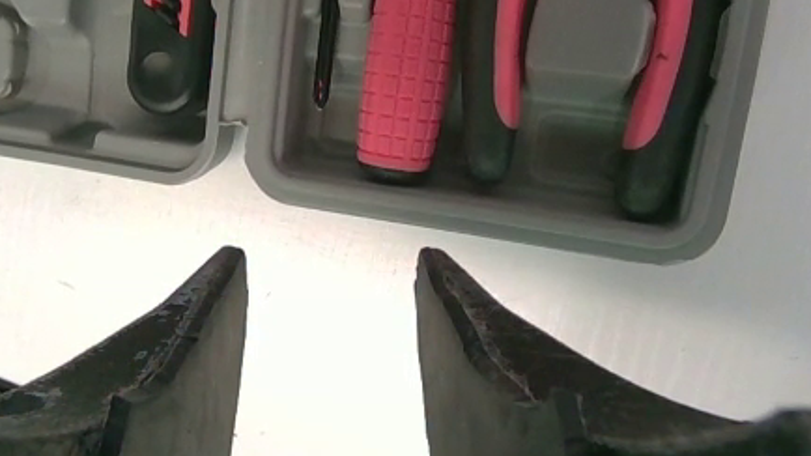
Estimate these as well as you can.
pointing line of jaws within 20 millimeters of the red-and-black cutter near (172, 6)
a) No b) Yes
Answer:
a
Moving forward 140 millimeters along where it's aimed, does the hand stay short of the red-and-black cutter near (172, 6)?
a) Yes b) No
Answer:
b
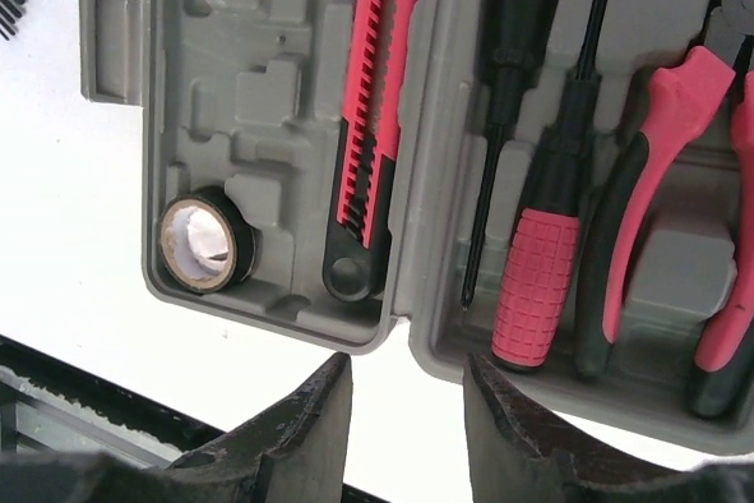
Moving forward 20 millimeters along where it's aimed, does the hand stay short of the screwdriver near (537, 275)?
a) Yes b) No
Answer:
a
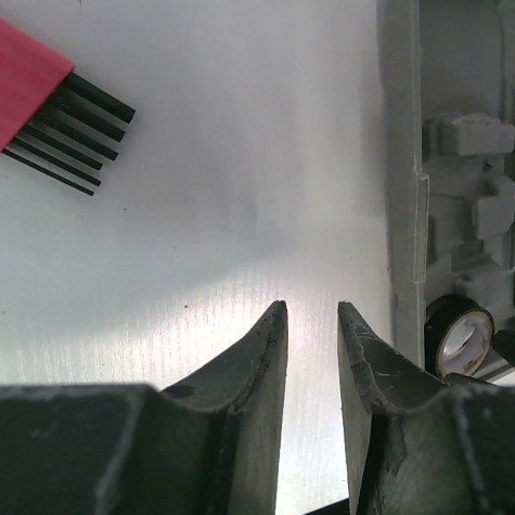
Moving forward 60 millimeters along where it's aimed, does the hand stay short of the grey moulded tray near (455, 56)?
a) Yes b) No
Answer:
a
